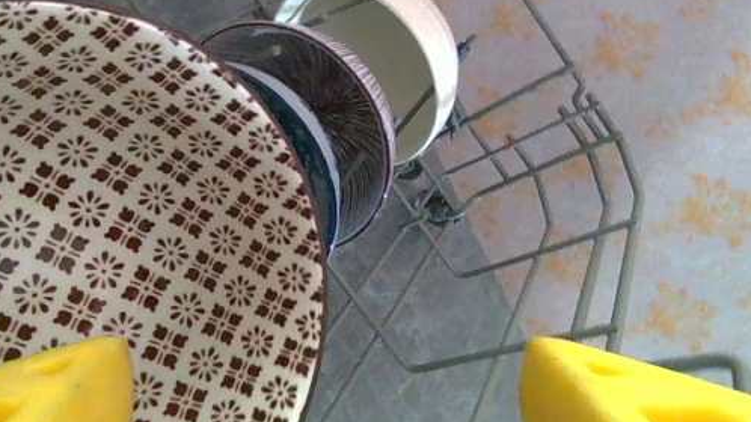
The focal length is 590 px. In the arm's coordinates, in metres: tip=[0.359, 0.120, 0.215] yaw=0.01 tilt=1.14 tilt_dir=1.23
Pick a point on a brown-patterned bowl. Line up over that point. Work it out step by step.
Brown-patterned bowl: pixel (35, 225)
Going straight down, the gripper lands at: (153, 416)
Gap right in the picture: about -0.037 m
Gap up in the picture: about 0.041 m
Picture right, in the arm's axes = (cos(yaw), sin(yaw)) = (cos(0.01), sin(0.01)) = (1.000, 0.010)
Picture up, in the arm's axes = (-sin(yaw), cos(yaw)) = (-0.010, 1.000)
Move = gap right * picture right + gap up * picture up = -0.037 * (1.000, 0.010) + 0.041 * (-0.010, 1.000) = (-0.037, 0.041) m
Goal = tip + move = (0.359, 0.120) + (-0.037, 0.041) = (0.322, 0.161) m
Distance to move = sqrt((-0.037)^2 + 0.041^2) = 0.055 m
Lined up already (within 0.02 m)? 0.055 >= 0.02, so no
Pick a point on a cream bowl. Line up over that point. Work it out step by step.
Cream bowl: pixel (388, 35)
Going straight down, the gripper lands at: (153, 416)
Gap right in the picture: about 0.097 m
Gap up in the picture: about 0.184 m
Picture right, in the arm's axes = (cos(yaw), sin(yaw)) = (cos(0.01), sin(0.01)) = (1.000, 0.010)
Picture up, in the arm's axes = (-sin(yaw), cos(yaw)) = (-0.010, 1.000)
Move = gap right * picture right + gap up * picture up = 0.097 * (1.000, 0.010) + 0.184 * (-0.010, 1.000) = (0.095, 0.185) m
Goal = tip + move = (0.359, 0.120) + (0.095, 0.185) = (0.454, 0.305) m
Distance to move = sqrt(0.095^2 + 0.185^2) = 0.208 m
Lined up already (within 0.02 m)? 0.208 >= 0.02, so no
